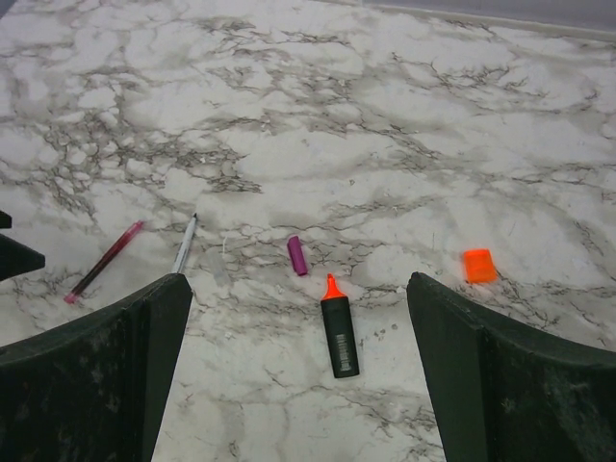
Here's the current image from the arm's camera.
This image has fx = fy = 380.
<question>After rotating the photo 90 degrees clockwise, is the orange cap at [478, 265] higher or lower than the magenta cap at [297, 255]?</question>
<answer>Lower</answer>
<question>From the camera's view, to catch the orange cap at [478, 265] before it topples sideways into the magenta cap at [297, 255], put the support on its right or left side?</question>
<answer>Left</answer>
